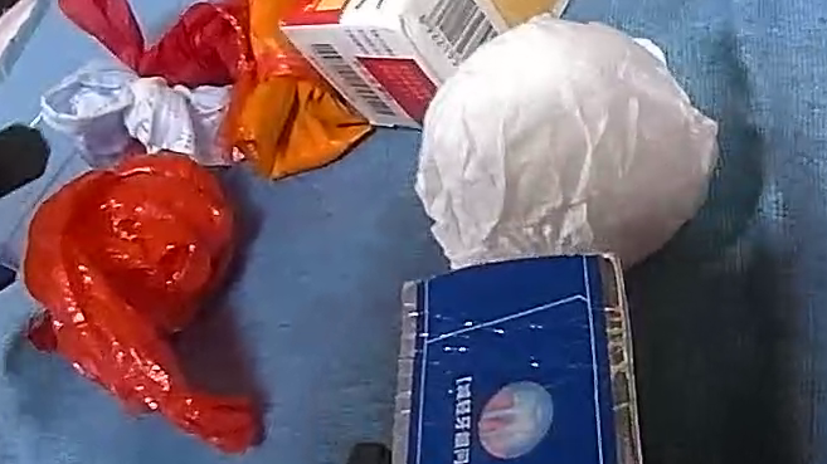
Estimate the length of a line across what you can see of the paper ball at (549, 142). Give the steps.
Physical size ≈ 5.7 cm
Edge pixels: (419, 143), (717, 141)
Size in the image = √((717 − 419)² + (143 − 141)²) = 298 px
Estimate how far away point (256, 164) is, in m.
0.232
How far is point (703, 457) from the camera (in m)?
0.137
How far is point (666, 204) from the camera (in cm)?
14.1
